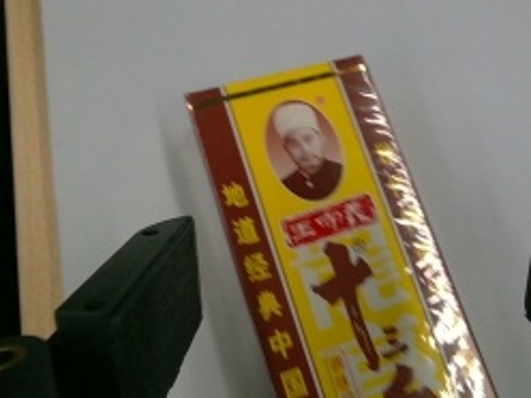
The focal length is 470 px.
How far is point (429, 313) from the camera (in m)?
0.136
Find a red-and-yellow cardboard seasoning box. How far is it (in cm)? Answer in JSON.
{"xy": [384, 386], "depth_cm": 12.9}
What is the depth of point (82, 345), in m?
0.064
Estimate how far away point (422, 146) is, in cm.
17.7
